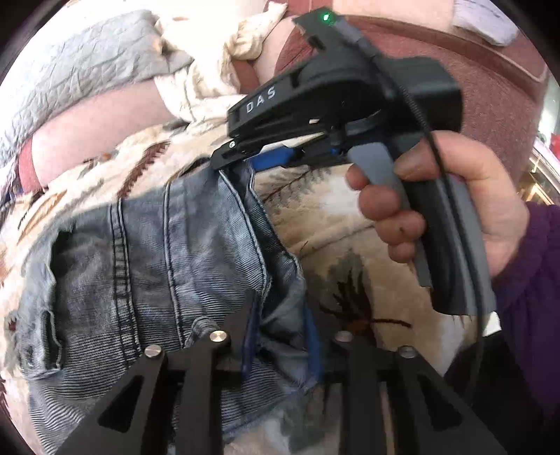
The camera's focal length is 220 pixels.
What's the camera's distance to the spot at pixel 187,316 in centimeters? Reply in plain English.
From the viewpoint of this photo, the spot at pixel 187,316 is 10.6 centimetres away.
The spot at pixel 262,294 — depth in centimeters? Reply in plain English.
The estimated depth of the spot at pixel 262,294 from the camera is 11.7 centimetres.
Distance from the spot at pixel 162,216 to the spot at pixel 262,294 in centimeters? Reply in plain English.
The straight-line distance between the spot at pixel 262,294 and the spot at pixel 162,216 is 8.9 centimetres.
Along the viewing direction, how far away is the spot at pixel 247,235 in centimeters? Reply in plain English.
The range from the camera to the spot at pixel 247,235 is 13.6 centimetres.
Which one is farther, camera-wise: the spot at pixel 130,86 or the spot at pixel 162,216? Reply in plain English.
Measured from the camera, the farther of the spot at pixel 130,86 and the spot at pixel 162,216 is the spot at pixel 130,86.
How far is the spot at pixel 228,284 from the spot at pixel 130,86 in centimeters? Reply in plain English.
The distance from the spot at pixel 228,284 to the spot at pixel 130,86 is 57.6 centimetres.
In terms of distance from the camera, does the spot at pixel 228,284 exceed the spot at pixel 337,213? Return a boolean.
false
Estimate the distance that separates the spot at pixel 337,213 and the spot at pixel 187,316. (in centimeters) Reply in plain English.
The actual distance between the spot at pixel 337,213 and the spot at pixel 187,316 is close to 18.9 centimetres.
